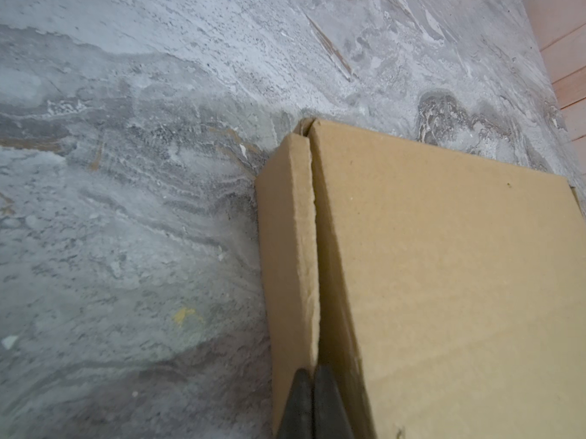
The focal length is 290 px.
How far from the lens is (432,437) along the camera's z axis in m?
0.096

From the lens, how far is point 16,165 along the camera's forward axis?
109mm

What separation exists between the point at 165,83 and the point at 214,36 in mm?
43

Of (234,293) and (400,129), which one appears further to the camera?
(400,129)

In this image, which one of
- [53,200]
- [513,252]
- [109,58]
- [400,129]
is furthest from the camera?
[400,129]

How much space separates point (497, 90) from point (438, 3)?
0.445ft

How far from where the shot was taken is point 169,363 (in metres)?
0.118

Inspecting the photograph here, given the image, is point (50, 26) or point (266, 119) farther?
point (266, 119)

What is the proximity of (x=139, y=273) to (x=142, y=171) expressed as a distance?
41 millimetres

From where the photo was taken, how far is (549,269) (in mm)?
173

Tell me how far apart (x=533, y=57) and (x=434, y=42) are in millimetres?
370

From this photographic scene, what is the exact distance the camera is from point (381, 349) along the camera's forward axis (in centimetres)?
9.8

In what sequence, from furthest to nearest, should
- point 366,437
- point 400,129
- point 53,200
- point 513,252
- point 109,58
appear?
point 400,129 > point 513,252 > point 109,58 > point 53,200 > point 366,437

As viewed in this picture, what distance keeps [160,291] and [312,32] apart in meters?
0.186

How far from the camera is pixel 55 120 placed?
0.385ft

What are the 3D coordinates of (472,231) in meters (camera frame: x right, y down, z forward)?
(0.094, 0.006, 0.145)

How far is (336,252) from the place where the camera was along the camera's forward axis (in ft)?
0.341

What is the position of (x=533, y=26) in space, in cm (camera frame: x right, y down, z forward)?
(52.1, -39.0, 58.8)

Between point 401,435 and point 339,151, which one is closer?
point 401,435

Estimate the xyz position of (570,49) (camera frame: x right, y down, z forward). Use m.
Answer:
(0.564, -0.323, 0.548)

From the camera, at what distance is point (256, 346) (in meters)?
0.136

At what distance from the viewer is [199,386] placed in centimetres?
12.1

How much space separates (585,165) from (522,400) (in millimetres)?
684
